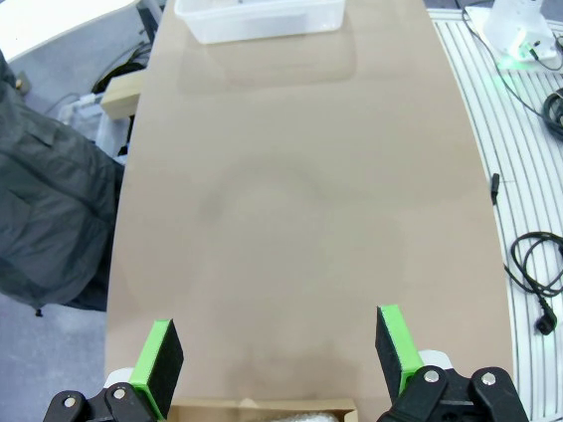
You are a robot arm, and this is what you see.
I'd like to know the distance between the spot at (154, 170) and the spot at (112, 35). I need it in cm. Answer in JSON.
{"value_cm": 222.8}
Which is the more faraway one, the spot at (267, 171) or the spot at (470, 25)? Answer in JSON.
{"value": "spot at (470, 25)"}
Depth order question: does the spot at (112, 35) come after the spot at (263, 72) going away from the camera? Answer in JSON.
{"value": true}
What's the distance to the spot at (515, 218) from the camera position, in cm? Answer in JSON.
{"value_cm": 60.1}
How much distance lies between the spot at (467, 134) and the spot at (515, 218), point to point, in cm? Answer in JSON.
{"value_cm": 21.7}
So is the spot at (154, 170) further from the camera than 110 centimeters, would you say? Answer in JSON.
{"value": false}
